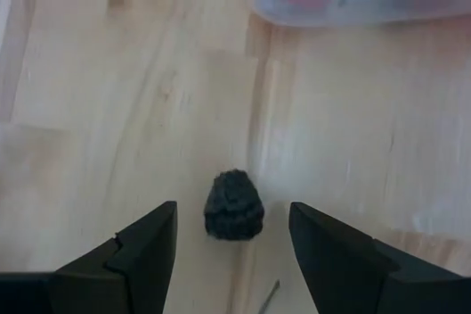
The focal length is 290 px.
If I'm looking through this camera, how far away is the small dark bumpy berry? Round it. Tell me briefly.
11 cm.
